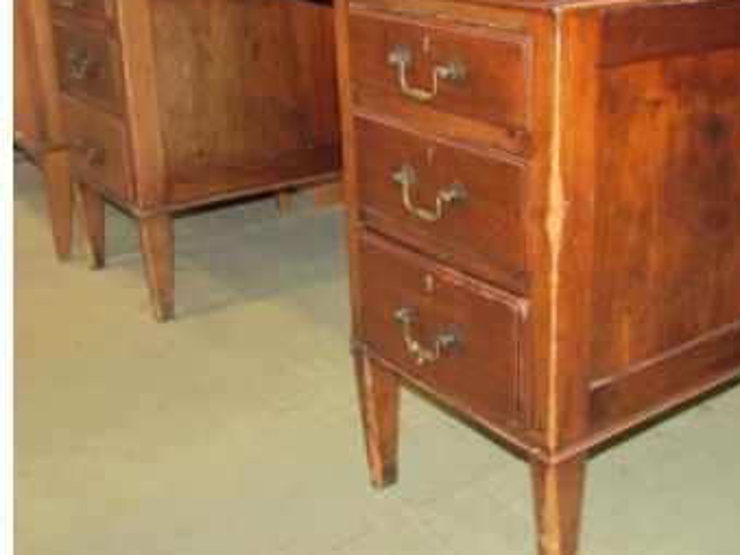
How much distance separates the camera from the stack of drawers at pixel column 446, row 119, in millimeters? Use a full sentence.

The stack of drawers at pixel column 446, row 119 has a depth from the camera of 1688 mm.

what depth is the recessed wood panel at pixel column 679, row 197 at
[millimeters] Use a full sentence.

The recessed wood panel at pixel column 679, row 197 lies at roughly 1733 mm from the camera.

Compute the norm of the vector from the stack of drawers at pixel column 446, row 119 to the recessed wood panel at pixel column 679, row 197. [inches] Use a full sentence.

The distance from the stack of drawers at pixel column 446, row 119 to the recessed wood panel at pixel column 679, row 197 is 10.9 in.

